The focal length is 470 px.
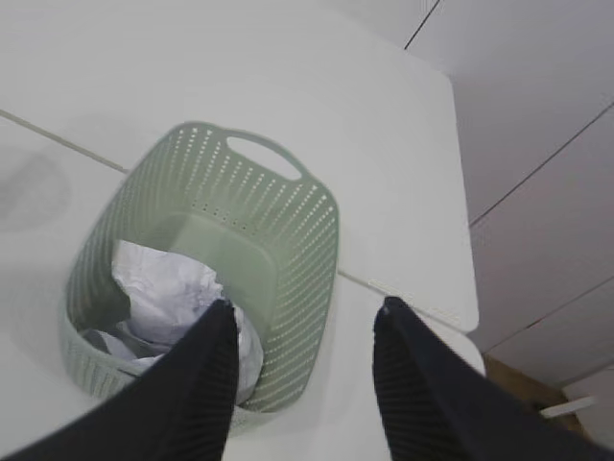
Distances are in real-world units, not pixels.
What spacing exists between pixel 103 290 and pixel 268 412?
13.0cm

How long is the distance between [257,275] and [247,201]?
6.6cm

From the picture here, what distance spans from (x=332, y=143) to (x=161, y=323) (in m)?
0.367

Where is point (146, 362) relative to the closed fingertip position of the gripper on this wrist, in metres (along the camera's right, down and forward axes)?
(-0.083, 0.053, 0.125)

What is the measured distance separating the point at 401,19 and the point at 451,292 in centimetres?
54.7

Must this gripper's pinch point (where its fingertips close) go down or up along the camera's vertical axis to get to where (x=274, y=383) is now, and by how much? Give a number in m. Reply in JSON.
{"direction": "down", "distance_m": 0.088}

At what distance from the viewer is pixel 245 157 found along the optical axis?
0.392 meters

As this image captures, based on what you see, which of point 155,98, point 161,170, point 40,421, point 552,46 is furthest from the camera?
point 552,46

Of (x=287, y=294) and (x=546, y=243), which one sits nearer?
(x=287, y=294)

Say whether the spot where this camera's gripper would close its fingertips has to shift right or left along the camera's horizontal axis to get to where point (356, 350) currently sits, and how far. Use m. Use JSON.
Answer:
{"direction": "right", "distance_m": 0.044}

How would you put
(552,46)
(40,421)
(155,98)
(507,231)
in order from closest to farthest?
(40,421) < (155,98) < (552,46) < (507,231)

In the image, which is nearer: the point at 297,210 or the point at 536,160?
the point at 297,210

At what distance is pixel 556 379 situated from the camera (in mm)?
1515

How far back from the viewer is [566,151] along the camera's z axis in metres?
0.933

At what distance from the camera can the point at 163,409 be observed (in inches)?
2.81

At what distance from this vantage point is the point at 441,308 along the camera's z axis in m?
0.509

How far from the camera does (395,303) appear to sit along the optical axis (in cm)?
11.2

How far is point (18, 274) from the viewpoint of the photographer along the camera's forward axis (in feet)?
1.076

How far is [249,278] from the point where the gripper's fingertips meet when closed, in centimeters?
29.7

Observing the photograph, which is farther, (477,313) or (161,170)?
(477,313)

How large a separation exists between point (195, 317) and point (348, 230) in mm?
242

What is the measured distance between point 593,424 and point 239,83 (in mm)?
1430

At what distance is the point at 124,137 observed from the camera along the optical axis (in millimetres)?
450

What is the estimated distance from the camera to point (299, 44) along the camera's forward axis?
72.8 cm

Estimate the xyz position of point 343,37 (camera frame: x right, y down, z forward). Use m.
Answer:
(0.061, -0.300, 0.815)

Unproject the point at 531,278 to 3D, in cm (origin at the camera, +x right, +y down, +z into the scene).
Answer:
(56.5, 16.7, 119.9)

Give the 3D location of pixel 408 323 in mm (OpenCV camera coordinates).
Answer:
(21, 24, 100)
